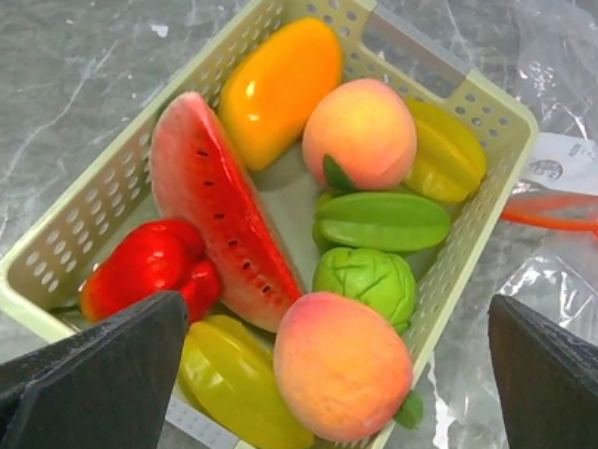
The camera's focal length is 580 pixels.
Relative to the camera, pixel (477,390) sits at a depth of 398 mm.
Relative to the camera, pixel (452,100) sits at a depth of 413 mm.
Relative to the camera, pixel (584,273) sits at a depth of 450 mm.
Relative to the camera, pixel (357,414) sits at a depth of 273 mm.
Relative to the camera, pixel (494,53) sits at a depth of 516 mm.
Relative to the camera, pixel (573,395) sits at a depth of 87 mm.
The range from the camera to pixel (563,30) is 547 mm.
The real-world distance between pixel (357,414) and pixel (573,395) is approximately 197 mm.
